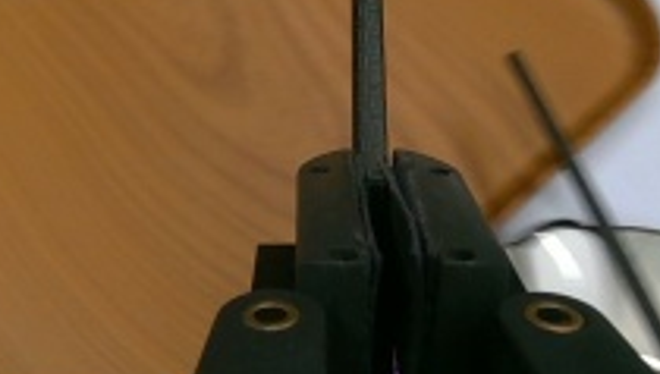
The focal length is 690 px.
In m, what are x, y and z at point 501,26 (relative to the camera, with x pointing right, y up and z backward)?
(0.064, 0.060, -0.256)

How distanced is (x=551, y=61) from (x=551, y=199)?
5.5cm

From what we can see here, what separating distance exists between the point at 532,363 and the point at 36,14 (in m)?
0.220

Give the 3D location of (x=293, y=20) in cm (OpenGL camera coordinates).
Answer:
(-1.3, 6.0, -24.5)

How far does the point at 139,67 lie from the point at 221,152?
0.042m

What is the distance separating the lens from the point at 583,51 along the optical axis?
0.257m

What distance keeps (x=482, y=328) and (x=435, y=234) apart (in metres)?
0.013

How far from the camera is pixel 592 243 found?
0.200m

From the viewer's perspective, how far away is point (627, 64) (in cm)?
25.7

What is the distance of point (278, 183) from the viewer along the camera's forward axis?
0.222 meters

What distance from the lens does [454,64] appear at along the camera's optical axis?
0.247 metres

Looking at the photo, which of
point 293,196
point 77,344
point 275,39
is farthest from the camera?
point 275,39

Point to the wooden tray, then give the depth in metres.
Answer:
(39, 42), 0.229 metres

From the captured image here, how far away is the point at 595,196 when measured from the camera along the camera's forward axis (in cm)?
23.4

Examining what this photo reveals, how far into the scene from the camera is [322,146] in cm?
22.9

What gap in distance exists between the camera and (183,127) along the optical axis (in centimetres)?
22.4

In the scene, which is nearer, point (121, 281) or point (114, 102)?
point (121, 281)

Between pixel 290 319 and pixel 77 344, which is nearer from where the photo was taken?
pixel 290 319
